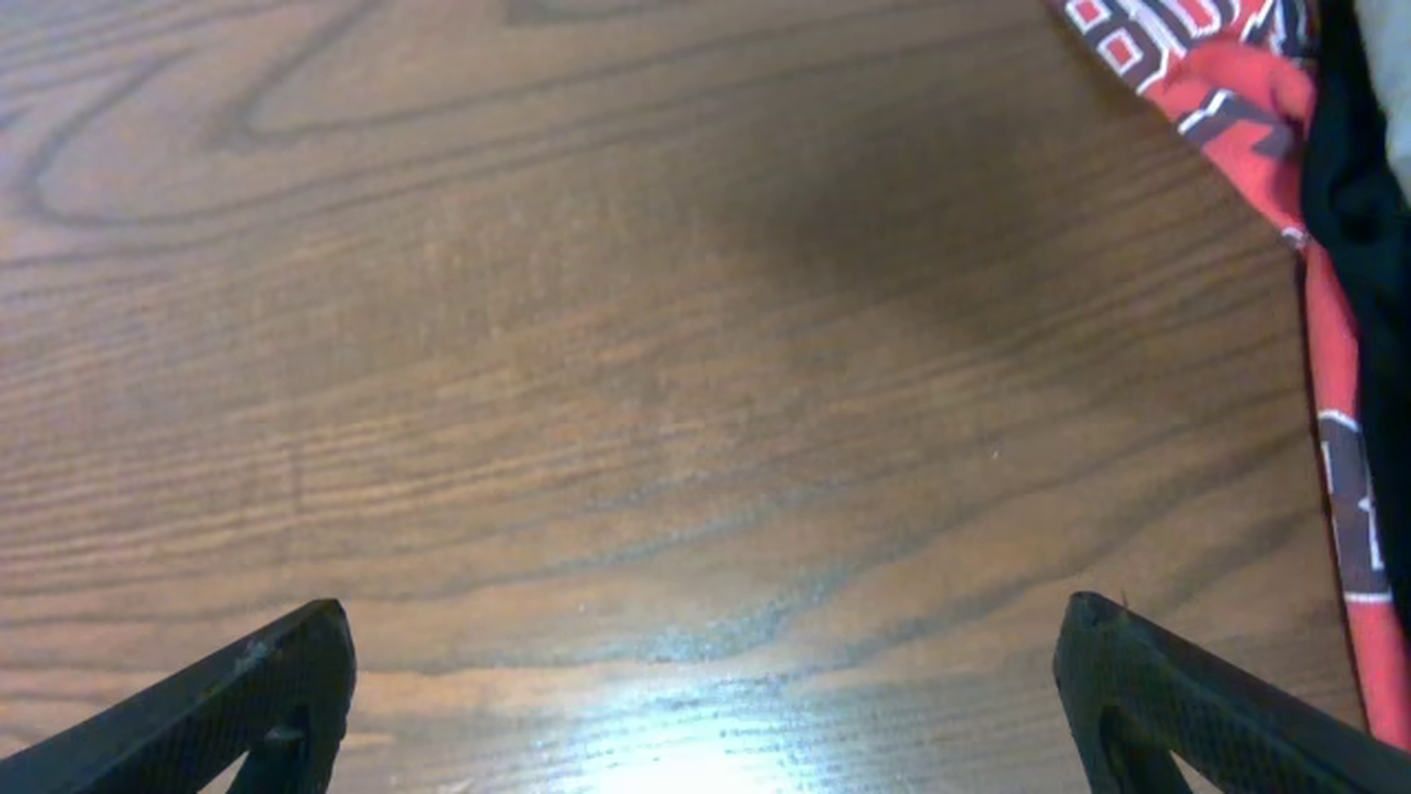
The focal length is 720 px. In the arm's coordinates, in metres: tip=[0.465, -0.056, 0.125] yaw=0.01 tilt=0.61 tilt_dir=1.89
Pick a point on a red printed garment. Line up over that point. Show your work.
Red printed garment: at (1202, 54)
Going straight down, the gripper lands at: (792, 569)
Error right in the picture ≈ 0.118 m
Error up in the picture ≈ 0.144 m
Picture right, in the arm's axes = (cos(yaw), sin(yaw)) = (cos(0.01), sin(0.01)) = (1.000, 0.010)
Picture up, in the arm's axes = (-sin(yaw), cos(yaw)) = (-0.010, 1.000)
Move = error right × picture right + error up × picture up = 0.118 × (1.000, 0.010) + 0.144 × (-0.010, 1.000) = (0.117, 0.145) m
Target = tip + move = (0.465, -0.056) + (0.117, 0.145) = (0.582, 0.089) m
Distance to move = √(0.117² + 0.145²) = 0.186 m
Lined up before moving (within 0.02 m)? 0.186 ≥ 0.02, so no
